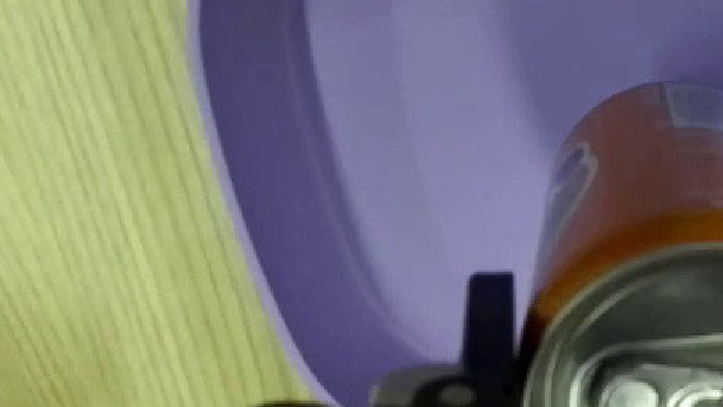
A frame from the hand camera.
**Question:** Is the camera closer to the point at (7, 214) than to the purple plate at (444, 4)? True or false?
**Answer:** false

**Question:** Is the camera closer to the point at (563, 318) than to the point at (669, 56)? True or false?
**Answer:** true

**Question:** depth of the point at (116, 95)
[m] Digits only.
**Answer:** 0.298

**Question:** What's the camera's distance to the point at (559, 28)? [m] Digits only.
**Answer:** 0.263

